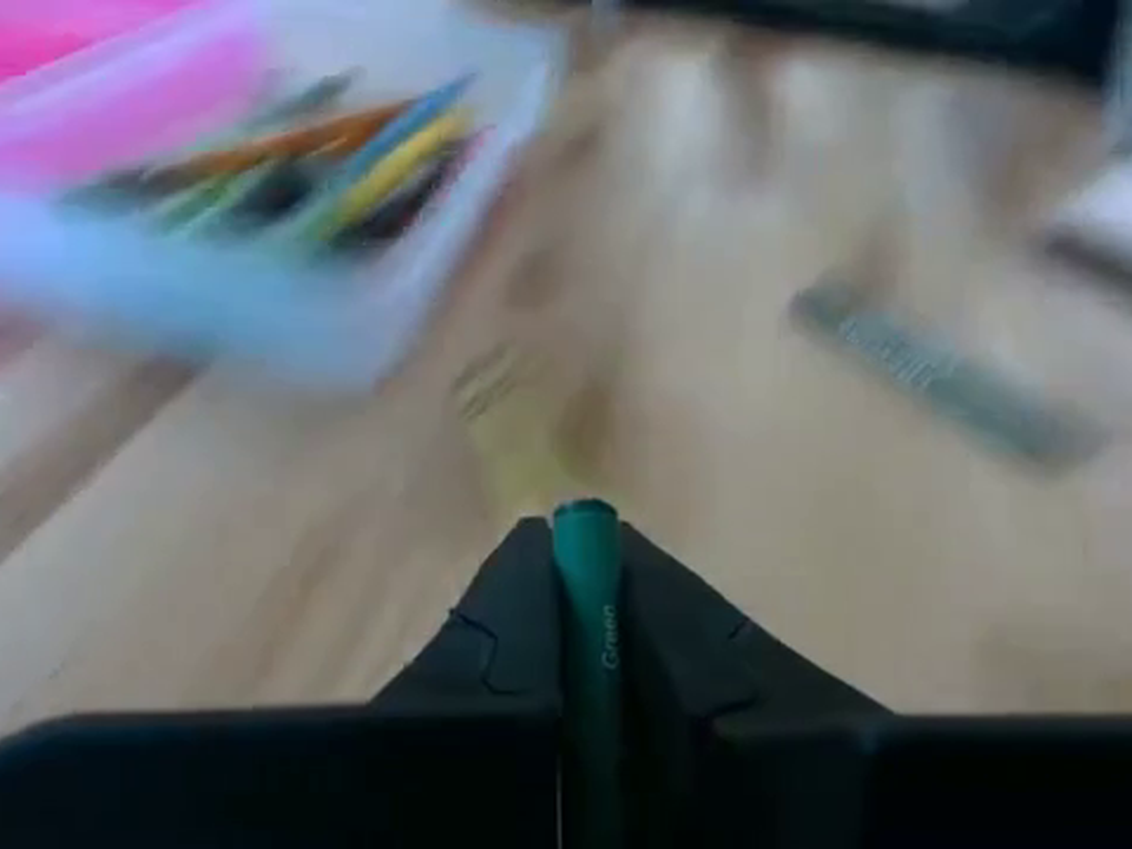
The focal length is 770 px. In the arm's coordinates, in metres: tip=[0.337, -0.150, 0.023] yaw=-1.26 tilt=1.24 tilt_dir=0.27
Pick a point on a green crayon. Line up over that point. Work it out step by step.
Green crayon: pixel (586, 637)
Spot straight below the gripper: (554, 710)
Error right in the picture: about -0.006 m (as if seen from straight overhead; perspective puts the point's pixel right of the landing spot)
Error up in the picture: about -0.024 m (as if seen from straight overhead; perspective puts the point's pixel above the landing spot)
Picture right, in the arm's axes = (cos(yaw), sin(yaw)) = (cos(-1.26), sin(-1.26)) = (0.306, -0.952)
Picture up, in the arm's axes = (-sin(yaw), cos(yaw)) = (0.952, 0.306)
Move = error right * picture right + error up * picture up = -0.006 * (0.306, -0.952) + (-0.024) * (0.952, 0.306) = (-0.025, -0.002) m
New position = tip + move = (0.337, -0.150) + (-0.025, -0.002) = (0.312, -0.152) m
Length of the move = sqrt((-0.025)^2 + (-0.002)^2) = 0.025 m
Lined up before moving (within 0.02 m)? 0.025 >= 0.02, so no
